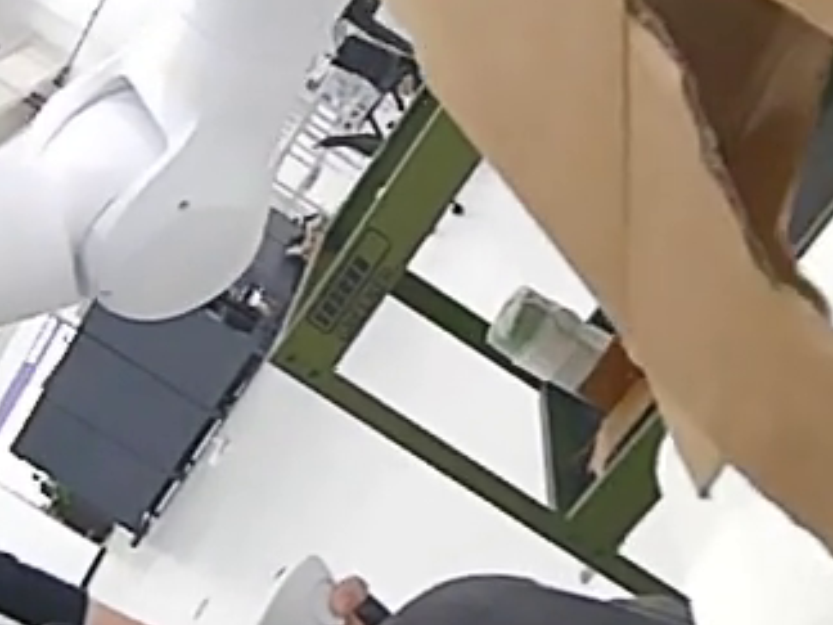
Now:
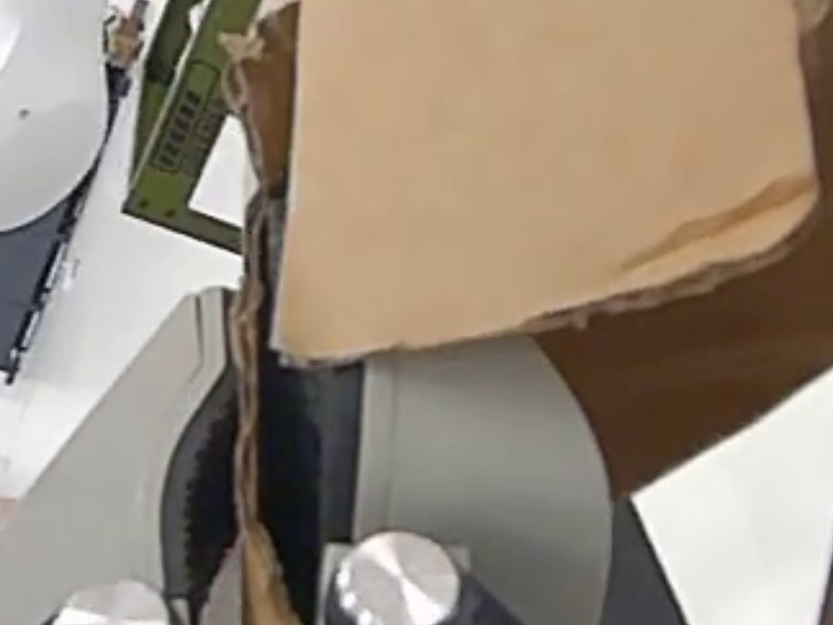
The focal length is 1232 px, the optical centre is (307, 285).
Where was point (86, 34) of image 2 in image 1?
[258, 144]
